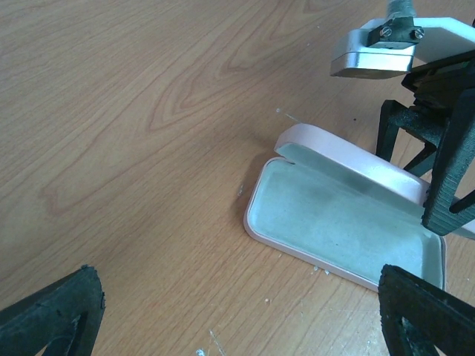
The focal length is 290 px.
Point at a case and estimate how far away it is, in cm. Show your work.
Location: (330, 204)
Opposite edges: (261, 172), (445, 252)
Span in the image = sqrt((445 - 261)^2 + (252 - 172)^2) = 201 px
Real span ≈ 17.1 cm
Distance = focal length * real span / span in the image = 290 * 17.1 / 201 = 24.7 cm
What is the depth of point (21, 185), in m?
0.196
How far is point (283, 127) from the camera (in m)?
0.264
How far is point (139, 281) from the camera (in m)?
0.189
